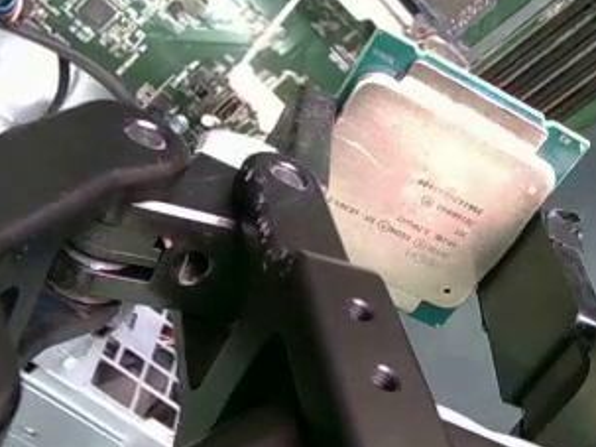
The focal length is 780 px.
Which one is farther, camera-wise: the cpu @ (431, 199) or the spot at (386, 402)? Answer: the cpu @ (431, 199)
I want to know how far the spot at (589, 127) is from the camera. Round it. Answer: 0.31 m
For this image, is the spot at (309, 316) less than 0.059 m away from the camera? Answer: no
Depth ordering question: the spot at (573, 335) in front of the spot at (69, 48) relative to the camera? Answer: yes
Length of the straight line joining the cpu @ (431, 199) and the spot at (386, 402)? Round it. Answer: 0.08 m
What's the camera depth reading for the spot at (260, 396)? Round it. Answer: 0.10 m
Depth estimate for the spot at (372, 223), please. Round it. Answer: 0.15 m
